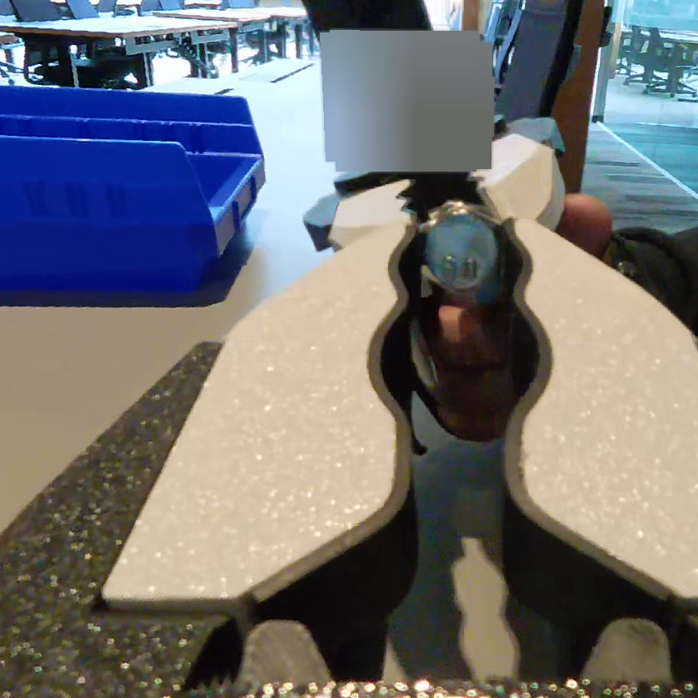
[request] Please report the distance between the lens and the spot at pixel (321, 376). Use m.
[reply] 0.092 meters
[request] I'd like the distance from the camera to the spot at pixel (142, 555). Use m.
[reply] 0.073 meters
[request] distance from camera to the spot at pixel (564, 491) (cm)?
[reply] 7.3 centimeters
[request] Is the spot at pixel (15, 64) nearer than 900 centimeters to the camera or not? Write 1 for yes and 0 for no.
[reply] 1
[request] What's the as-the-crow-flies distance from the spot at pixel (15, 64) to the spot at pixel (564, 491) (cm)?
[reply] 532.8 centimeters
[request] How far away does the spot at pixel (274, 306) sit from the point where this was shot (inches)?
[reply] 4.2 inches
